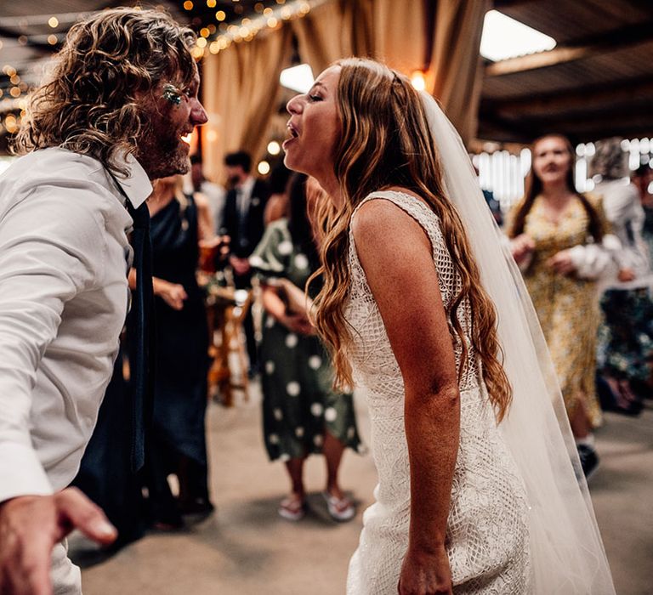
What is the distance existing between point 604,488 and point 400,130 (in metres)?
2.63

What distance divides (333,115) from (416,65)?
2.55 meters

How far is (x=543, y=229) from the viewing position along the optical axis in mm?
3133

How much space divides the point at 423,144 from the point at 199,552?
6.93 ft

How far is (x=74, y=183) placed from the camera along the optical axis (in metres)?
0.82

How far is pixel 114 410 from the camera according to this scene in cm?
255

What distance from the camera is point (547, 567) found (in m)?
1.25

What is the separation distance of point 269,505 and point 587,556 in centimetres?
200

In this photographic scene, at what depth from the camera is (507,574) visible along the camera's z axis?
1.09m

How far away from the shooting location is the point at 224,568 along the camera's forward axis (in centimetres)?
245

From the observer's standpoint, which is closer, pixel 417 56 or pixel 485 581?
pixel 485 581

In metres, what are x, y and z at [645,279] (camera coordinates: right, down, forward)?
(2.28, -0.13, 4.32)

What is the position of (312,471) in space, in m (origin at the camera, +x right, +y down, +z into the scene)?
(-0.08, 0.99, 3.44)

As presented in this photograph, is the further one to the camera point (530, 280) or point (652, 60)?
point (652, 60)

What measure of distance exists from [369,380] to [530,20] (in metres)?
5.89

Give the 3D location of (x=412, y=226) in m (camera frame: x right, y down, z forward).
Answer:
(0.14, -0.12, 1.01)

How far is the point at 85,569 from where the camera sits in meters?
2.43

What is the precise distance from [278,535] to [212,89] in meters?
4.57

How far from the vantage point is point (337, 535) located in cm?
268

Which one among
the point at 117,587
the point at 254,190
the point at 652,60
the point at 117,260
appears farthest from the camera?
the point at 652,60

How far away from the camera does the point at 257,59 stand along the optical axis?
217 inches

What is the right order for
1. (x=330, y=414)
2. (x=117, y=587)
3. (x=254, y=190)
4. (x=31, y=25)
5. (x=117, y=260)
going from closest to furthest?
1. (x=117, y=260)
2. (x=117, y=587)
3. (x=330, y=414)
4. (x=254, y=190)
5. (x=31, y=25)

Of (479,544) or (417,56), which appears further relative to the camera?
(417,56)
